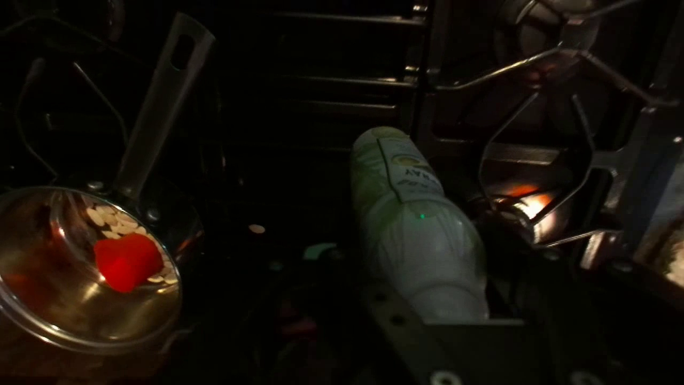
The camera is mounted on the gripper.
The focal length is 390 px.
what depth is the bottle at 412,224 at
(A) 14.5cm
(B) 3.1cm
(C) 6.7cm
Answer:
A
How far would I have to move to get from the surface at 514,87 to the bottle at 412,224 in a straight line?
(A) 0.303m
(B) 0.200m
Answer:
A
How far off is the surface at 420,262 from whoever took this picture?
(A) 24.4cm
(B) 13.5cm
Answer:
B
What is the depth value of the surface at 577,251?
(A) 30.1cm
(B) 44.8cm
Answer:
B
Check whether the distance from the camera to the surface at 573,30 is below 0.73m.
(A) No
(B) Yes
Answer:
B
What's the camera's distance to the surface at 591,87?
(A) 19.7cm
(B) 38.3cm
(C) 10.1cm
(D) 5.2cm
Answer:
B
